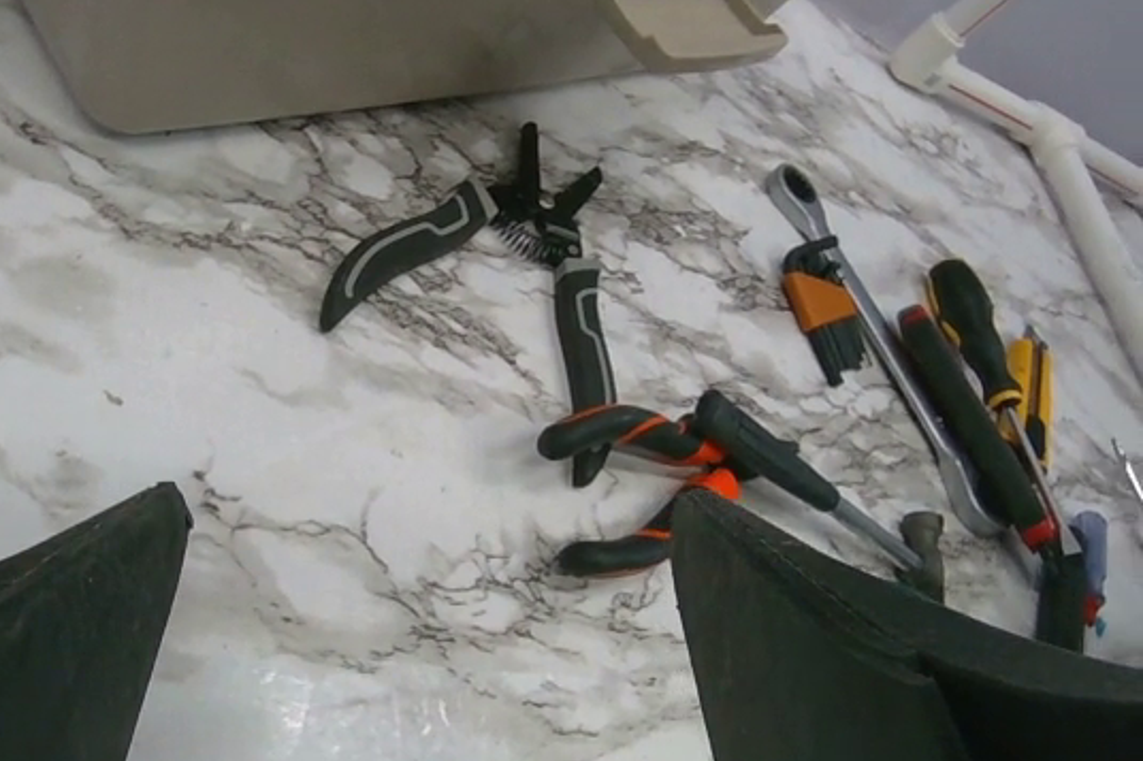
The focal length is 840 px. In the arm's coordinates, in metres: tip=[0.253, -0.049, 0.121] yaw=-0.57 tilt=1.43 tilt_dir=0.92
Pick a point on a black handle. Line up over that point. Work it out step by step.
Black handle: pixel (440, 231)
Spot straight below the gripper: (256, 650)
Error right in the image ~ 0.047 m
Error up in the image ~ 0.162 m
Image right, in the arm's axes = (cos(yaw), sin(yaw)) = (cos(-0.57), sin(-0.57)) = (0.842, -0.540)
Image up, in the arm's axes = (-sin(yaw), cos(yaw)) = (0.540, 0.842)
Move = error right * image right + error up * image up = 0.047 * (0.842, -0.540) + 0.162 * (0.540, 0.842) = (0.127, 0.111) m
Target = tip + move = (0.253, -0.049) + (0.127, 0.111) = (0.380, 0.062) m
Length of the move = sqrt(0.127**2 + 0.111**2) = 0.169 m
Already lined up (within 0.02 m)? 0.169 >= 0.02, so no
